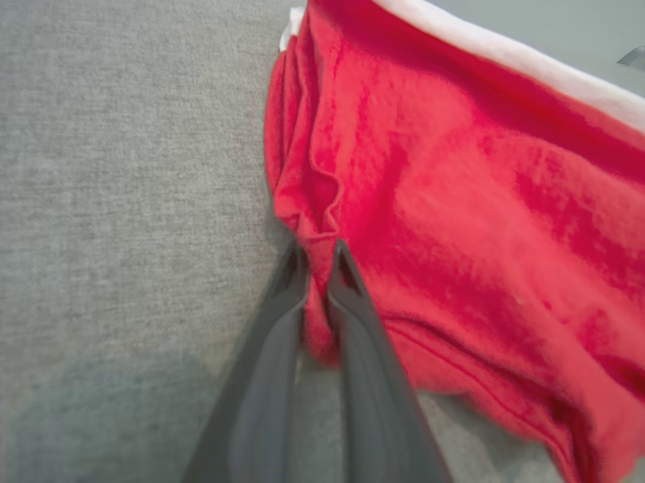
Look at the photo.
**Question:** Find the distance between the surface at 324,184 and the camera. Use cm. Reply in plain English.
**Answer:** 10.2 cm.

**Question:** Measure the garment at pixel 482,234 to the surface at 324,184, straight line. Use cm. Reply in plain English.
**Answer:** 5.5 cm or so.

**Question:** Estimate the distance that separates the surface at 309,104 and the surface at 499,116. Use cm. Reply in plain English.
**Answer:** 9.6 cm

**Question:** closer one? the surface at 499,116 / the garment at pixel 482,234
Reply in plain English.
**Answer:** The garment at pixel 482,234, it seems.

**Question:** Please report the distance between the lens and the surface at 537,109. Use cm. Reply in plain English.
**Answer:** The surface at 537,109 sits about 15.5 cm away.

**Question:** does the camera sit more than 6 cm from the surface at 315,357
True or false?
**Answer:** True

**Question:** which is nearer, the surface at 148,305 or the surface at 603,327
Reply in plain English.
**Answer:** The surface at 148,305 is in front.

